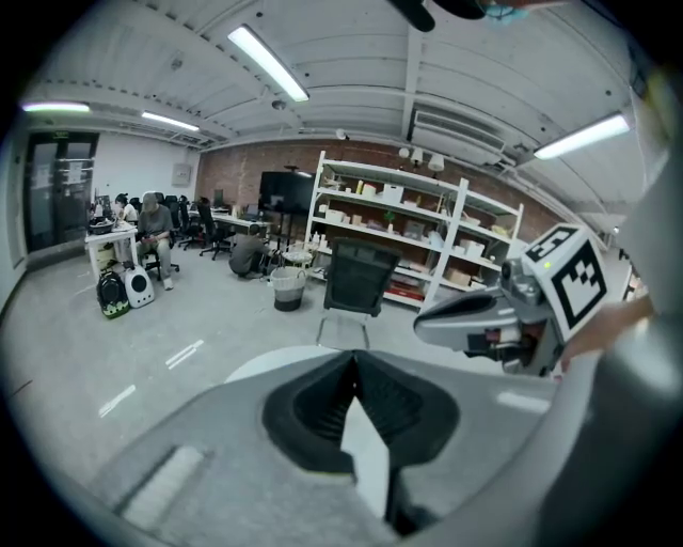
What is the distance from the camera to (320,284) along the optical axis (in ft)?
8.300

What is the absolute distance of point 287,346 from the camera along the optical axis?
1242mm

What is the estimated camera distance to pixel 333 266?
45.27 inches

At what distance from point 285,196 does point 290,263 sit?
1160mm

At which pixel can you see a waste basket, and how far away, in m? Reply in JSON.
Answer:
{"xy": [286, 290], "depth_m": 1.601}

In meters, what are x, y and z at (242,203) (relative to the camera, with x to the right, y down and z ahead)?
(-2.392, -1.526, 3.142)

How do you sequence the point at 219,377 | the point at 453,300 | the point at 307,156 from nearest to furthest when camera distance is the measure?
the point at 453,300 < the point at 219,377 < the point at 307,156

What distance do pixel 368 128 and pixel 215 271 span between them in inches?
138.91

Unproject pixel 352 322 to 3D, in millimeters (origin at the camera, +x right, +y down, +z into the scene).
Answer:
(56, 584, 1767)

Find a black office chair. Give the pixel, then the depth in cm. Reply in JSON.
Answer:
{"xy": [358, 281], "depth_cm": 119.6}

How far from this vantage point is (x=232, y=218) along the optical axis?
276.2 centimetres

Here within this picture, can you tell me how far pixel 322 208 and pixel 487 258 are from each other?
2.819 meters

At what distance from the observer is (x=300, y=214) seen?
8.239ft

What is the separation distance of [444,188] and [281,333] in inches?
101.05

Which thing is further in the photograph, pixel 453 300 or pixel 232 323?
pixel 232 323

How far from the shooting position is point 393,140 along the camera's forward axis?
2126mm

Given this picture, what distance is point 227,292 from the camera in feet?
5.697

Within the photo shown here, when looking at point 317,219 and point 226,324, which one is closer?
point 226,324

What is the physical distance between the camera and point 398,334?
169.2 cm
